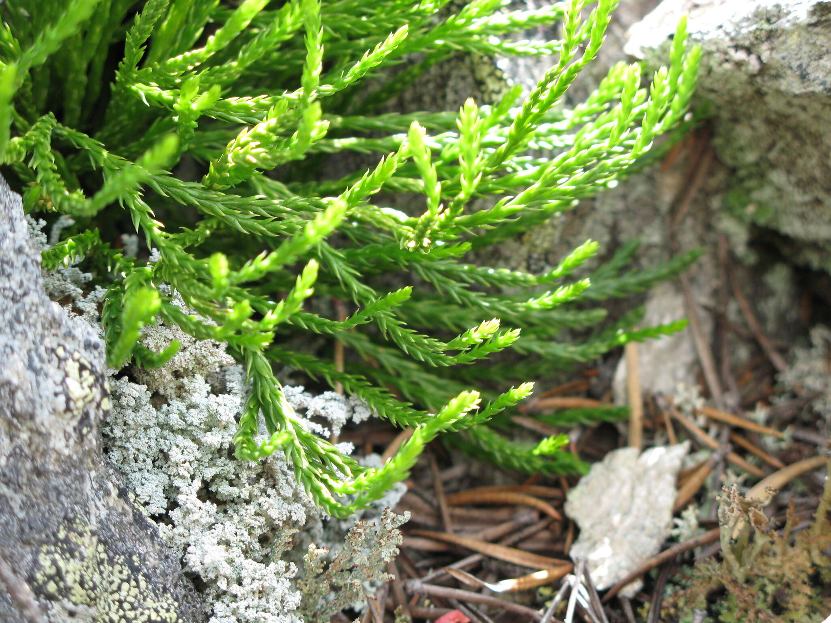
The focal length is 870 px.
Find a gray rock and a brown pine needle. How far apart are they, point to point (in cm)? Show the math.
Gray rock: at (625, 510), depth ≈ 15.3 cm
Brown pine needle: at (494, 550), depth ≈ 15.2 cm
Gap in the image plane ≈ 2.4 cm
Depth gap = 15.3 - 15.2 = 0.1 cm
Straight-line distance = sqrt(gap in the image plane^2 + depth gap^2) = sqrt(2.4^2 + 0.1^2) = 2.4 cm
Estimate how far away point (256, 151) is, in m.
0.119
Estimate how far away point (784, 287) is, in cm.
18.5
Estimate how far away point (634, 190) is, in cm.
17.9
